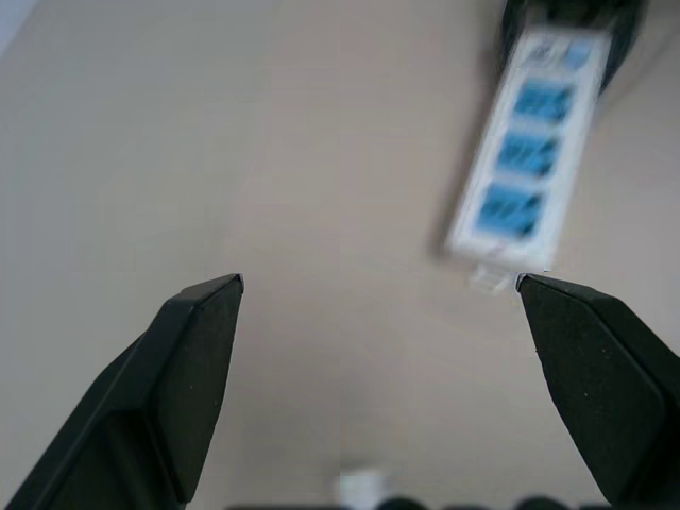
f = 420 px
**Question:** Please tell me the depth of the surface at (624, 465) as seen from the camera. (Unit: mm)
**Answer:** Around 66 millimetres.

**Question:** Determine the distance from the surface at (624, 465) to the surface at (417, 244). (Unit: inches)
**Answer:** Around 9.0 inches.

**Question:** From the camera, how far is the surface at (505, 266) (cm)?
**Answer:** Around 24.2 centimetres.

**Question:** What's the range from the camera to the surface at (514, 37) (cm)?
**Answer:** Around 30.4 centimetres.

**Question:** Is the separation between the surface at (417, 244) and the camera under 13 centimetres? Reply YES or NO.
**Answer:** NO.

